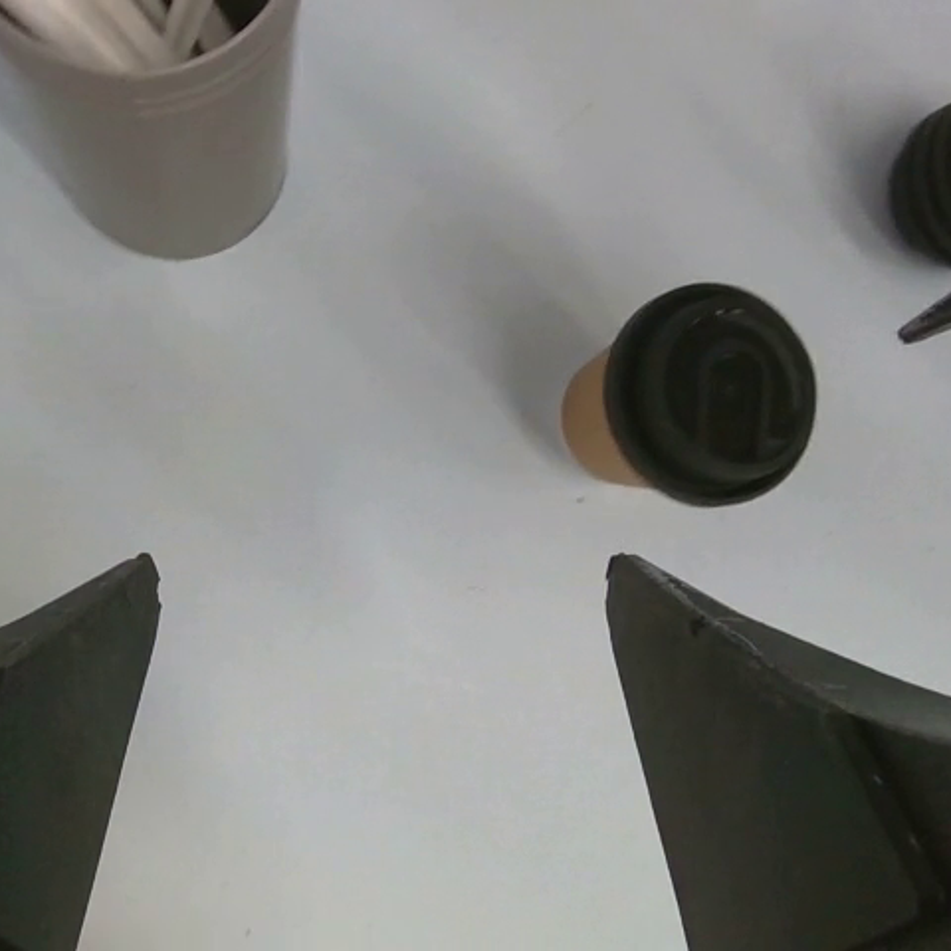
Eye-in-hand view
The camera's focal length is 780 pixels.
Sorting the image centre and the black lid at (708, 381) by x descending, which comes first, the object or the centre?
the object
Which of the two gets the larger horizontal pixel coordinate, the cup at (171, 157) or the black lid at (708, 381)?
the black lid
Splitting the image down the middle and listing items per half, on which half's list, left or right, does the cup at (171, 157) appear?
left
